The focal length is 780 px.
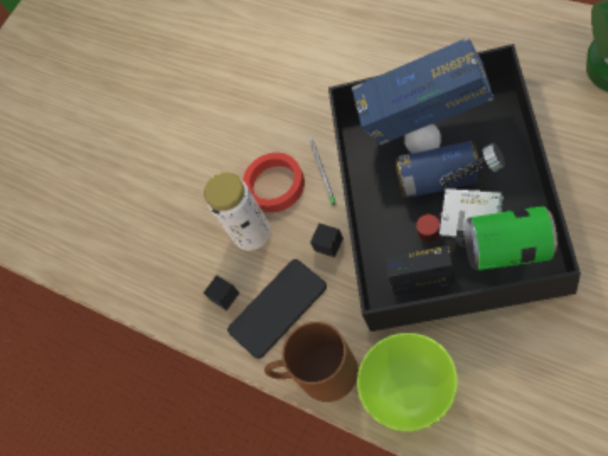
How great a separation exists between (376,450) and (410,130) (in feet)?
3.20

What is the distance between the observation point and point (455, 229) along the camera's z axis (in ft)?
3.67

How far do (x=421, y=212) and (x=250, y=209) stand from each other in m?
0.27

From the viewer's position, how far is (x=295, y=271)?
1210 mm

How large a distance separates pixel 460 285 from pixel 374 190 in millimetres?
214

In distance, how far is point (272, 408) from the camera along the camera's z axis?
2001 millimetres

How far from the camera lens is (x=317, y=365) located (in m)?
1.14

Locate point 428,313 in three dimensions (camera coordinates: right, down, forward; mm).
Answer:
(179, 123, 1105)

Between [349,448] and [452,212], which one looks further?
[349,448]

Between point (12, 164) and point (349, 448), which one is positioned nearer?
point (12, 164)

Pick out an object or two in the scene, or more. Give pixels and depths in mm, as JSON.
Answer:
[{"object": "phone", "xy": [277, 308], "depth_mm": 1189}, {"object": "bolt", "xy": [474, 167], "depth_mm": 1132}, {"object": "jar", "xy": [236, 211], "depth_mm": 1139}]

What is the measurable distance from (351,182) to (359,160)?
1.66 inches

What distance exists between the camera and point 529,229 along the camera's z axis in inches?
40.23

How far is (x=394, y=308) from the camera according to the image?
1074 millimetres

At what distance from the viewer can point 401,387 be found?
1.09 m

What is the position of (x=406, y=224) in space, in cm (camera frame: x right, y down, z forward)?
(16.0, -0.5, 120.7)

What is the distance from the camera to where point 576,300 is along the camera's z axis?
3.591 ft
